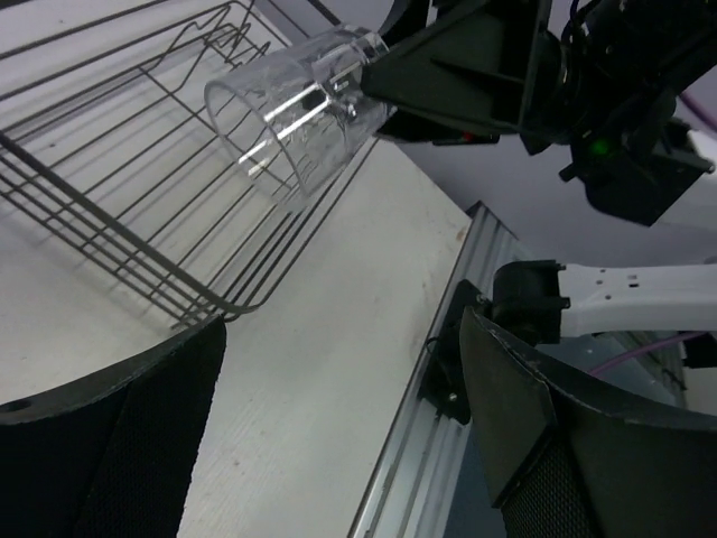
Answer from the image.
Can you estimate how far the surface at column 562, row 380 is from the surface at column 393, row 302? Roughly is fine.
As the crow flies, the surface at column 393, row 302 to the surface at column 562, row 380 is 17 inches.

Does the camera see the surface at column 141, row 196 from a shorter distance than the surface at column 506, row 76?
no

what is distance of the surface at column 393, row 302 to the camera
Roughly is fine.
The camera sees the surface at column 393, row 302 at a depth of 21 inches.

Can you see whether the surface at column 85, row 479 or the surface at column 285, row 415 is farther from the camera?
Of the surface at column 85, row 479 and the surface at column 285, row 415, the more distant from the viewpoint is the surface at column 285, row 415.

Which of the surface at column 562, row 380 and the surface at column 226, row 520 is at the greater distance from the camera?
Of the surface at column 562, row 380 and the surface at column 226, row 520, the one farther from the camera is the surface at column 226, row 520.

Next, the distance between the surface at column 141, row 196 and the surface at column 85, row 479. Roughly is fine.
From the surface at column 141, row 196 to the surface at column 85, row 479 it is 14 inches.

Report the point-to-point distance between the surface at column 226, row 520 and the surface at column 285, row 415. Roughly is fine.
In the real scene, the surface at column 226, row 520 and the surface at column 285, row 415 are separated by 4 inches, point to point.

